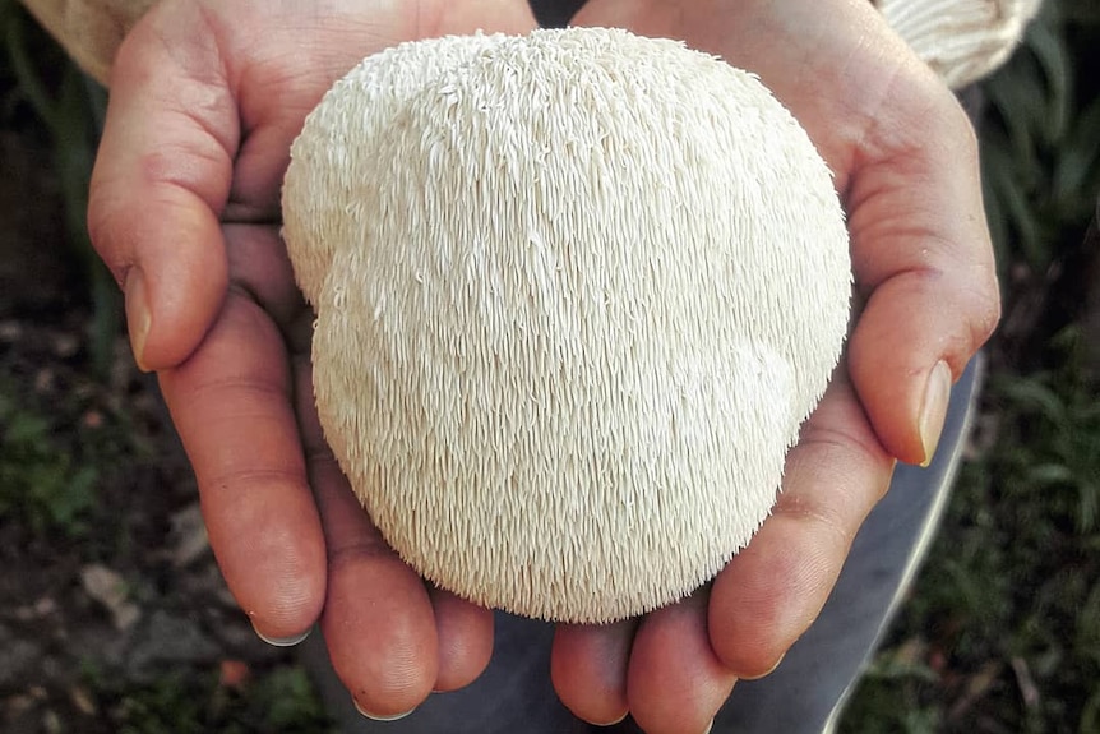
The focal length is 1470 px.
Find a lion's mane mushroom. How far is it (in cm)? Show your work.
Pixel: (564, 310)
Endpoints: (498, 40), (641, 612)
Apparent span = √((641 - 498)² + (612 - 40)²) = 590 px
Real span ≈ 11.0 cm
Depth = focal length × real span / apparent span = 1470 × 11.0 / 590 = 27.4 cm
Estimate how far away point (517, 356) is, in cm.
26.8
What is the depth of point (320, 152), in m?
0.308
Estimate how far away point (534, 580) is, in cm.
27.9
